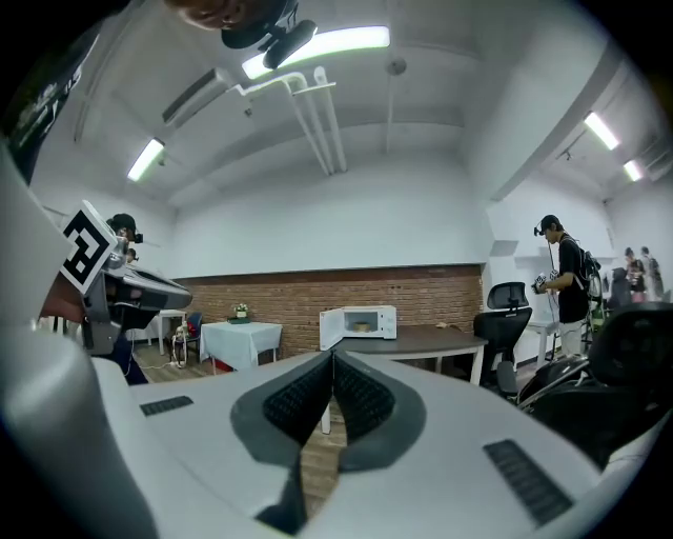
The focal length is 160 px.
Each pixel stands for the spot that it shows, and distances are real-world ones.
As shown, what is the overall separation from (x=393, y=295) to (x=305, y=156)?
2198mm

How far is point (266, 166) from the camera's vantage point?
207.5 centimetres

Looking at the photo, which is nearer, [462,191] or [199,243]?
[462,191]

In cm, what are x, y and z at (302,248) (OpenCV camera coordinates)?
(-38.8, -27.9, 184.7)

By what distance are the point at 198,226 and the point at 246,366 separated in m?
2.692

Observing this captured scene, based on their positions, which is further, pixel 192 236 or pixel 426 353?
pixel 192 236

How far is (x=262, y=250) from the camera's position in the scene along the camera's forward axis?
1.964 meters

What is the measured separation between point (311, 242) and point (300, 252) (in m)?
0.177

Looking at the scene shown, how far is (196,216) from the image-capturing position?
245.0 centimetres

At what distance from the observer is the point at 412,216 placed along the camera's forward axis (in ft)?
5.381

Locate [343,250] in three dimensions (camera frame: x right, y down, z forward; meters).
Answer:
(0.091, -0.250, 1.745)

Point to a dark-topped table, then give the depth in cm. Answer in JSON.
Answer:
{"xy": [443, 340], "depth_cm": 98.7}

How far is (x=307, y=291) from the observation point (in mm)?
1898

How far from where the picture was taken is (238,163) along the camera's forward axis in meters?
1.932

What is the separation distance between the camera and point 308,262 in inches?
71.11

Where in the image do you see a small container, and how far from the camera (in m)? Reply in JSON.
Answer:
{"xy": [362, 326], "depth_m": 1.314}

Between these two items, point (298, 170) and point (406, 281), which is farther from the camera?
point (298, 170)

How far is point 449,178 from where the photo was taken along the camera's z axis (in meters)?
1.605

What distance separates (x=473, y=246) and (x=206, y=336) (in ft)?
10.397
